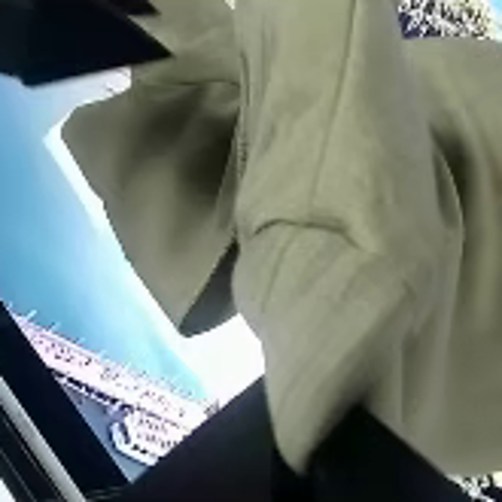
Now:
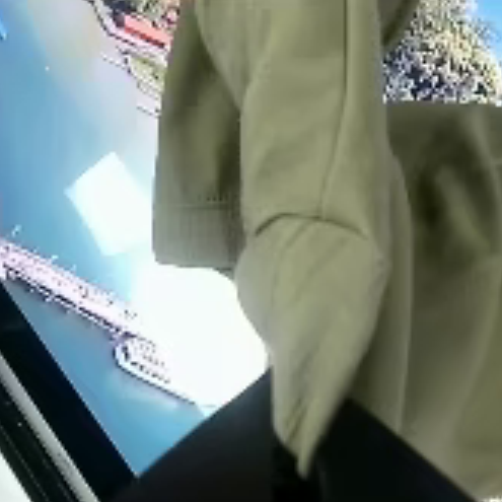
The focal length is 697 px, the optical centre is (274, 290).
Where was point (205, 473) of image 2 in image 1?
on the gripper
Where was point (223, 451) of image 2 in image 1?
on the gripper
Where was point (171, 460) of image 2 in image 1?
on the gripper
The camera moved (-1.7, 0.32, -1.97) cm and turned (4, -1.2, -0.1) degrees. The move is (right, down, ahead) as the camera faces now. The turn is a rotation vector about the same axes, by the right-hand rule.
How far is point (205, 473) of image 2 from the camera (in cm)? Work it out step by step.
Same point in image 1: it moves with the camera, so can't triangulate
Estimated depth ≈ 13.0 cm
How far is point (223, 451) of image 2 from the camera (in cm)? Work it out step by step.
Same point in image 1: it moves with the camera, so can't triangulate
Estimated depth ≈ 14.0 cm
